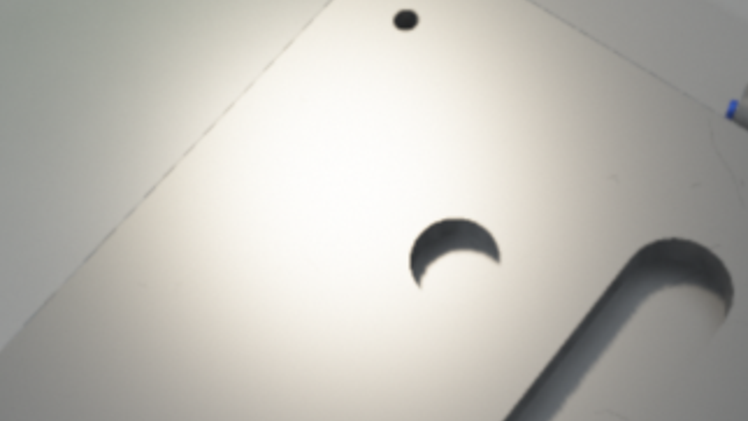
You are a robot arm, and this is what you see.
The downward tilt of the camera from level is 65°.
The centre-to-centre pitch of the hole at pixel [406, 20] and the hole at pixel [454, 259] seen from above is 4 centimetres.
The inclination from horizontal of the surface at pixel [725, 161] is 0°.
